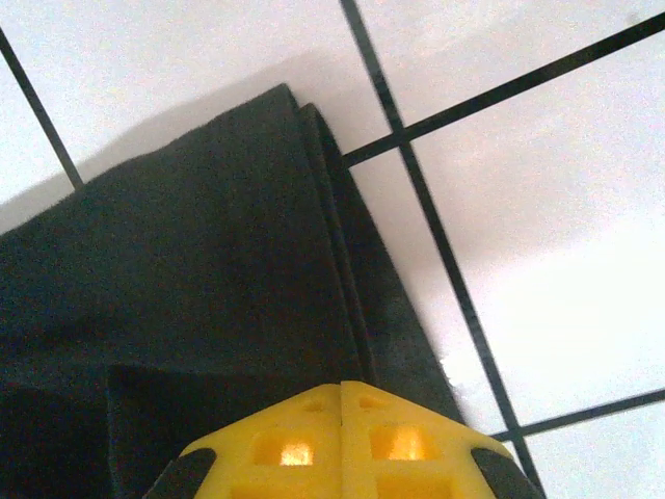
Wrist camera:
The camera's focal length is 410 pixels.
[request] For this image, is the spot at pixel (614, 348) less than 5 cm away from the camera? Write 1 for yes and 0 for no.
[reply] 0
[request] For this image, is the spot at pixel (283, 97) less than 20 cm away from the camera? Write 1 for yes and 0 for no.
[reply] 1
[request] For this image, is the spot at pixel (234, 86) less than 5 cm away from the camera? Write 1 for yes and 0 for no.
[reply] 0
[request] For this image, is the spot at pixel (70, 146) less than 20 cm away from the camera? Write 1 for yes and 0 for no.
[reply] 1
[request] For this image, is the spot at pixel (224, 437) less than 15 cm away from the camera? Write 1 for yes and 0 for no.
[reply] 1
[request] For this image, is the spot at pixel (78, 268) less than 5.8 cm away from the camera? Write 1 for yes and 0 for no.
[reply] 0
